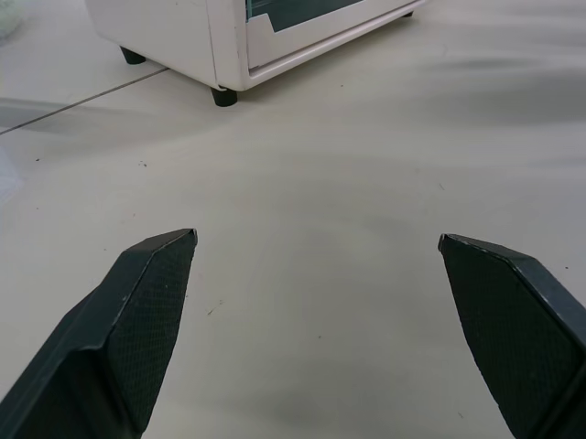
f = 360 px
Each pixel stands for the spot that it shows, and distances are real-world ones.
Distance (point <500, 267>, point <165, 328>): 2.8 in
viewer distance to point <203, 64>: 10.2 in
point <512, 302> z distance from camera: 2.8 in
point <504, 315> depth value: 2.8 in
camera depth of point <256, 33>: 9.5 in
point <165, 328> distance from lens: 3.0 in
